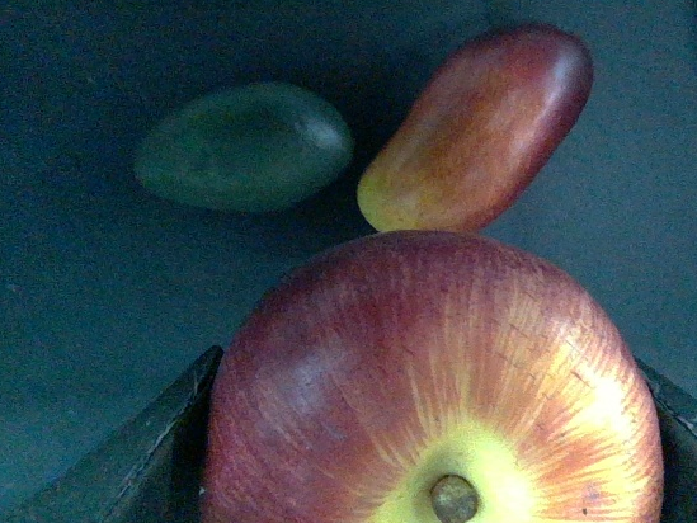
Query: Swiping on a touchscreen showing this image from the green avocado straight over to the apple, would the swipe go right or left?
Result: Right
Query: Sweeping across the image from its right edge, which of the green avocado or the apple would the gripper draw level with first?
Result: The apple
Query: Suppose both were swapped for identical balls at the same spots. Which ball would appear larger, the apple or the green avocado?
Result: The apple
Query: Applying a synthetic depth-of-field filter focused right near the lens, which would lose less detail, the apple or the orange-red fruit at (479,133)?
Result: The apple
Query: Which of the orange-red fruit at (479,133) or the apple has the larger y coordinate if y increases downward in the image?
Result: The apple
